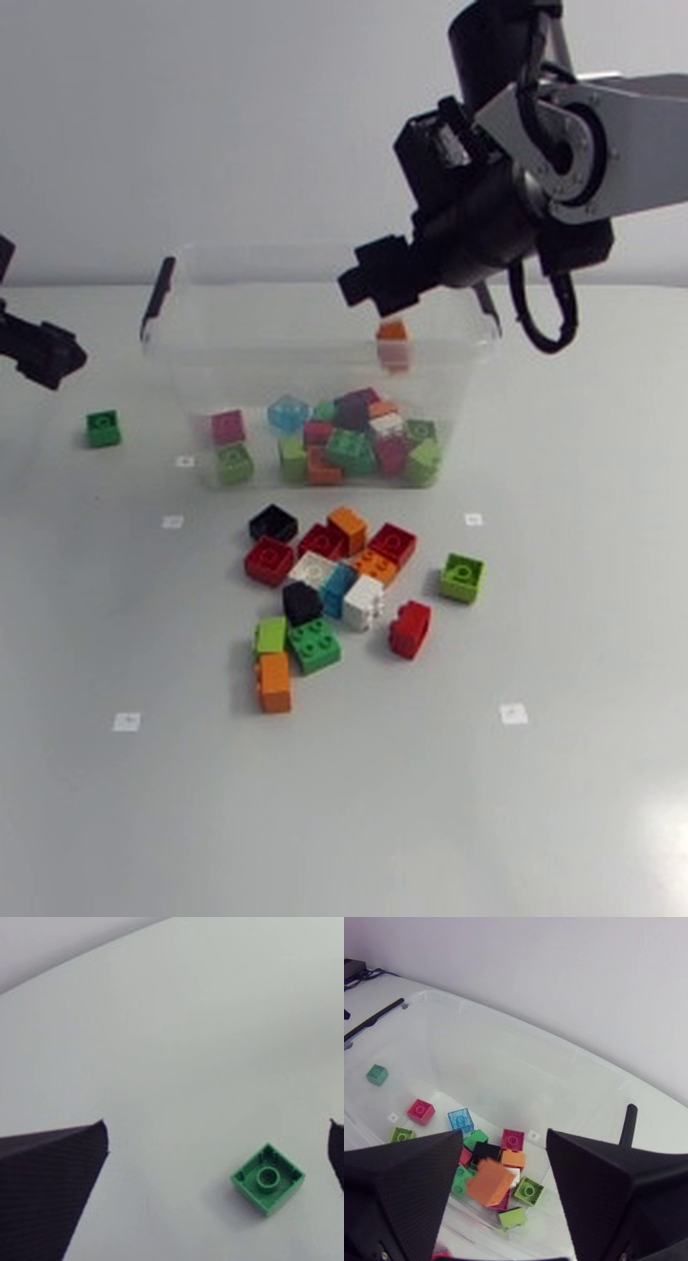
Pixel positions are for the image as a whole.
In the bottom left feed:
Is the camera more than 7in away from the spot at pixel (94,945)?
yes
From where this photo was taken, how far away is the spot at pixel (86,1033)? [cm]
32.8cm
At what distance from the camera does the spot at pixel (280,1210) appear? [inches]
8.1in
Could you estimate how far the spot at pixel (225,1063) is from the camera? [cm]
27.4cm
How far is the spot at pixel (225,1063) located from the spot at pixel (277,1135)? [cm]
7.3cm
